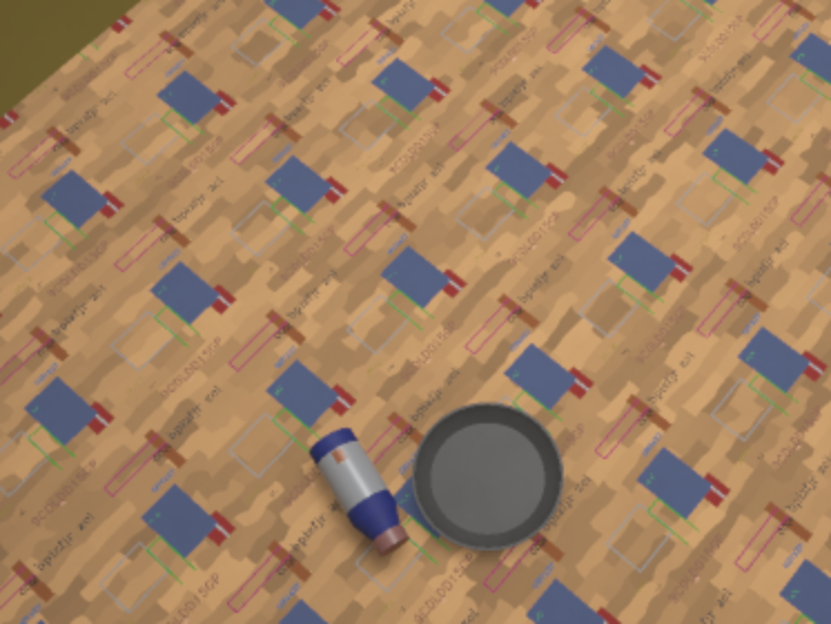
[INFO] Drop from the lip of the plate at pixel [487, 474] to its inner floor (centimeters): 1.2
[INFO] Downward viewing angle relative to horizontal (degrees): 66
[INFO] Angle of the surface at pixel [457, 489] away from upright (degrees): 90
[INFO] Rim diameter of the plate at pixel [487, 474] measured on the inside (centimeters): 13.1
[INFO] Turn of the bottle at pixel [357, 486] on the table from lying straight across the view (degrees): 59
